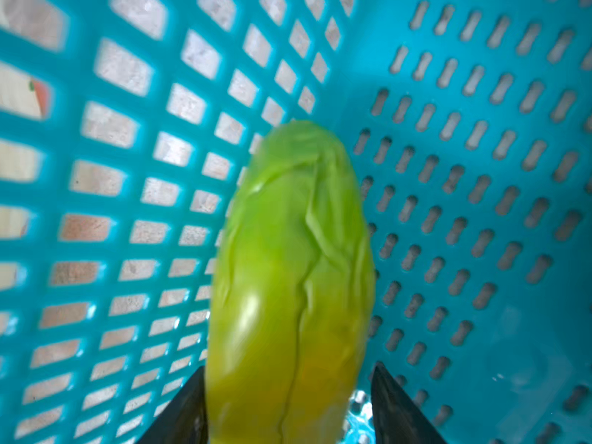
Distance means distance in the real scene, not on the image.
The point at column 162, row 316 and the point at column 273, row 71 are 9.1 cm apart.
The point at column 539, row 110 has a depth from the camera of 8.6 cm.
The z-distance from the camera to the point at column 273, row 71 is 8.2 cm.
Relative to the camera, the point at column 296, row 62 sits at a depth of 8.8 cm.
The point at column 435, row 104 appears at a camera distance of 9.6 cm.
The camera depth at the point at column 366, row 177 is 10.5 cm.
The point at column 539, row 110 and the point at column 435, row 104 are 3.1 cm apart.
The depth of the point at column 162, row 316 is 9.3 cm.
